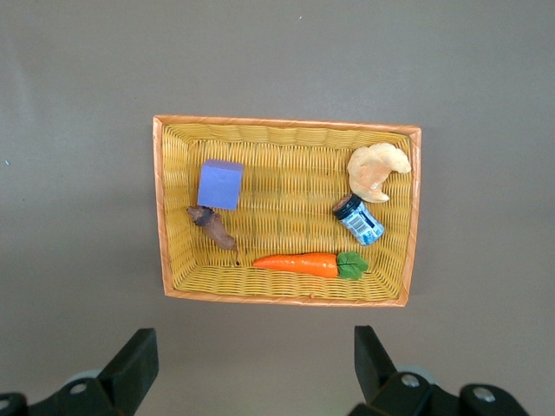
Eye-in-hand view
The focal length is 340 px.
Input: The yellow tray — how wide is it in reality? (in mm)
Output: approx. 284mm
Input: Please estimate the real-world length of the yellow tray, taking its longest visible dimension. (in mm)
Output: approx. 399mm
Input: Checking: how far is the yellow tray from my camera right now? (in mm)
Output: approx. 509mm
